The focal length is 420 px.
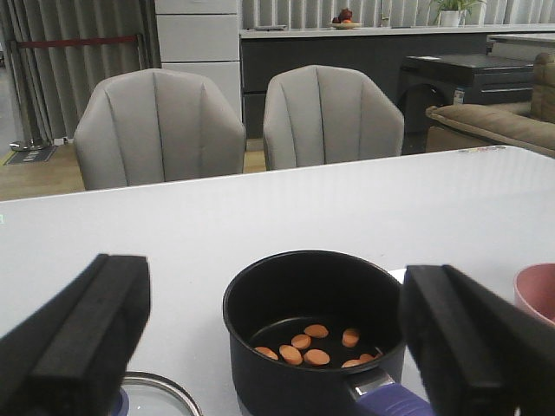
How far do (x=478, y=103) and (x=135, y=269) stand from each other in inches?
85.03

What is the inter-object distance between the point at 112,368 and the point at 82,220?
70.4cm

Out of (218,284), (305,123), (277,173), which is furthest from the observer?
(305,123)

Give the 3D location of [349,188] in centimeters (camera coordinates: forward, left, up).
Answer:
(85.0, -14.3, 0.1)

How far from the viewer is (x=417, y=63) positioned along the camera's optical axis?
2324 millimetres

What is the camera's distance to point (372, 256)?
0.615 m

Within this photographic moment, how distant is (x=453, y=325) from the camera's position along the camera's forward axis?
8.5 centimetres

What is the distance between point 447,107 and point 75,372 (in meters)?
2.028

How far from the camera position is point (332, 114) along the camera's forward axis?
56.54 inches

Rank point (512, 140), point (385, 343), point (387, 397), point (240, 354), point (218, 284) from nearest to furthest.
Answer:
point (387, 397), point (240, 354), point (385, 343), point (218, 284), point (512, 140)

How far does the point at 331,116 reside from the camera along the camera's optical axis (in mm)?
1437

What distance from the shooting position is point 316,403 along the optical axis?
1.041 ft

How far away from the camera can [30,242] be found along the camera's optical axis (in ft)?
2.156

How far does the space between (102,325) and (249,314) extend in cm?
36.9

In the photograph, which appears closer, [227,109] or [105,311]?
[105,311]

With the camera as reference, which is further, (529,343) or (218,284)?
(218,284)

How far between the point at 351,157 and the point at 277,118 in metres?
0.312

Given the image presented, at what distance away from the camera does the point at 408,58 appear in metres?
2.401

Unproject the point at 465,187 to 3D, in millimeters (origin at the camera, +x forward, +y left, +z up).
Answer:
(854, -373, 2)

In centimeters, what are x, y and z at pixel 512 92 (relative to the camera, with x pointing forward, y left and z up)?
(197.2, -107.5, 44.4)

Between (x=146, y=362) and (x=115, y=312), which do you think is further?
(x=146, y=362)

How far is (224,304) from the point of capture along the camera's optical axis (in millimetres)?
372

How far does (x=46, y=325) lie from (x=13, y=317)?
20.08 inches
